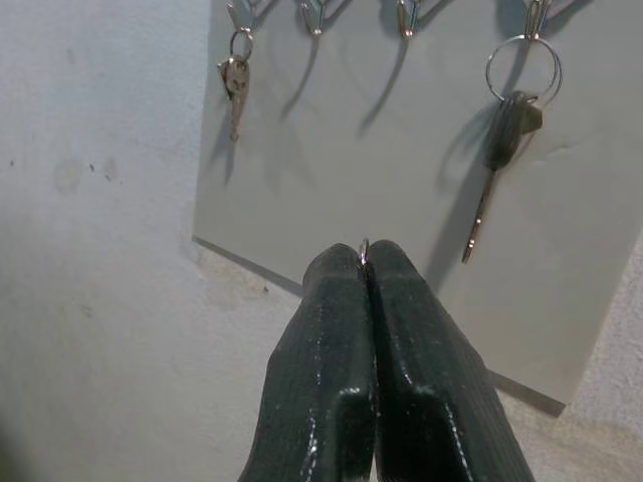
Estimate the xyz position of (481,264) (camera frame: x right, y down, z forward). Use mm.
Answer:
(80, 13, 206)

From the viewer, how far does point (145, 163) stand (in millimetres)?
376

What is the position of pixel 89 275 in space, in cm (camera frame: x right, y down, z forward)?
(-27.2, 4.2, 47.2)

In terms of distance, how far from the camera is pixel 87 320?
1.615ft

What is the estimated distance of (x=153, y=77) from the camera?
0.350 metres

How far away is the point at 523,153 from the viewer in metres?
0.187

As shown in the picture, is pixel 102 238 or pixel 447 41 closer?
pixel 447 41

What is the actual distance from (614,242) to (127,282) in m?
0.418

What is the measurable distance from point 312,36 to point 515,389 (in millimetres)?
229

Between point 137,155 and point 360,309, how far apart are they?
1.222 ft

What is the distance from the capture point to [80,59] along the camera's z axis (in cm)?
41.7

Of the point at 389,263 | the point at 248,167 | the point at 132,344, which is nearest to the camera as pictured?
the point at 389,263

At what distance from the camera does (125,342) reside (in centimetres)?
44.6

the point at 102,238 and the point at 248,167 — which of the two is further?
the point at 102,238

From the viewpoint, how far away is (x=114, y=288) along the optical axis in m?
0.444

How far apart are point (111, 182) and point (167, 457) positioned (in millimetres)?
293

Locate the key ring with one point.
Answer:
(364, 250)

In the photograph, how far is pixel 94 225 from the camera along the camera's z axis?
1.474ft
